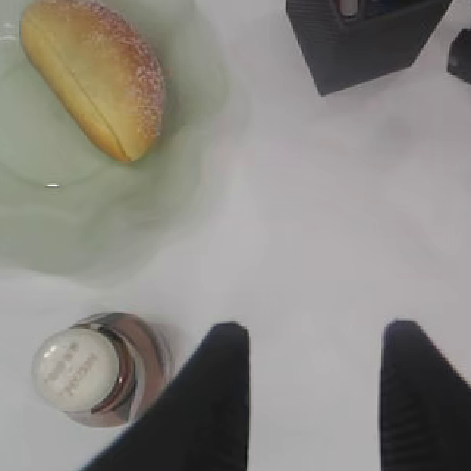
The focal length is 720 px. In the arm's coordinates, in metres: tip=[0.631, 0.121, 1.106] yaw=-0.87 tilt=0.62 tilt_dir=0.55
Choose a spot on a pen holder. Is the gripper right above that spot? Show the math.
Pen holder: pixel (347, 50)
Spot straight below the gripper: (249, 369)
Gap right in the image ≈ 0.050 m
Gap up in the image ≈ 0.182 m
Image right, in the arm's axes = (cos(yaw), sin(yaw)) = (cos(-0.87), sin(-0.87)) = (0.645, -0.764)
Image up, in the arm's axes = (-sin(yaw), cos(yaw)) = (0.764, 0.645)
Move = gap right * image right + gap up * image up = 0.050 * (0.645, -0.764) + 0.182 * (0.764, 0.645) = (0.171, 0.079) m
New position = tip + move = (0.631, 0.121) + (0.171, 0.079) = (0.802, 0.200) m
Distance to move = sqrt(0.171^2 + 0.079^2) = 0.188 m
Lined up (within 0.02 m)? 0.188 >= 0.02, so no
